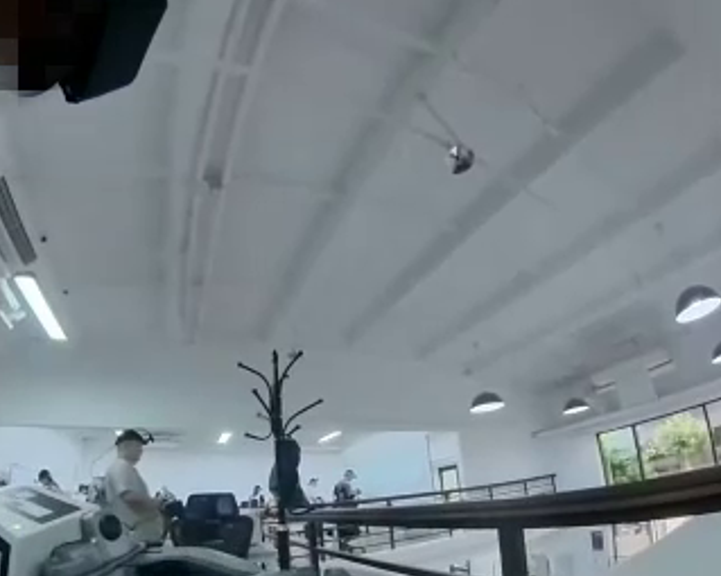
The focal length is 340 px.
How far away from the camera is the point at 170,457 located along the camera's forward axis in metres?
4.596

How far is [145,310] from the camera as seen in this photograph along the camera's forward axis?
438.4 cm

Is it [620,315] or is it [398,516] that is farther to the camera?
[620,315]

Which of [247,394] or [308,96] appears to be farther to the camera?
[247,394]

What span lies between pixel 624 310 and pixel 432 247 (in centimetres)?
426.0

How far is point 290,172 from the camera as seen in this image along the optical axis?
3.400 metres

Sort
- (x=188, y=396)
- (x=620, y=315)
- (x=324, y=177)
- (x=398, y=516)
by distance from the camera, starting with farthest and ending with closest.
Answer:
(x=620, y=315) > (x=188, y=396) > (x=324, y=177) > (x=398, y=516)

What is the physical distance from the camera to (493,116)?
324.2 cm

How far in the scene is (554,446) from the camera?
6716mm

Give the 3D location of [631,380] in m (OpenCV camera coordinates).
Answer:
(5.713, 1.522, 6.117)

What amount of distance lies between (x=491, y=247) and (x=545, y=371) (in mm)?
3819

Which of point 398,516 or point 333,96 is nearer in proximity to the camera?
point 398,516

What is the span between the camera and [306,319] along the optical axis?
5.575 m

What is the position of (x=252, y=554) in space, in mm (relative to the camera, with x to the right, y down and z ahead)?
(-788, 1948, 1914)

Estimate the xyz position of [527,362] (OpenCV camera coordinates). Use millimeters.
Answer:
(3616, 1428, 6964)

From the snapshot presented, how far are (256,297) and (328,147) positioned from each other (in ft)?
8.150

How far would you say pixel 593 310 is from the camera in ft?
18.893

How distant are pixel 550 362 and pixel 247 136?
6.941 metres

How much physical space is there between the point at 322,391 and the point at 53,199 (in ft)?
15.546

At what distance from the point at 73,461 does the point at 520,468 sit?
28.718ft

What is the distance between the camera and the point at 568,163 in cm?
367.1

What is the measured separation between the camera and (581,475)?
21.709 feet

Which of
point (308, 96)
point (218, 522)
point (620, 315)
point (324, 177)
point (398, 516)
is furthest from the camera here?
point (620, 315)
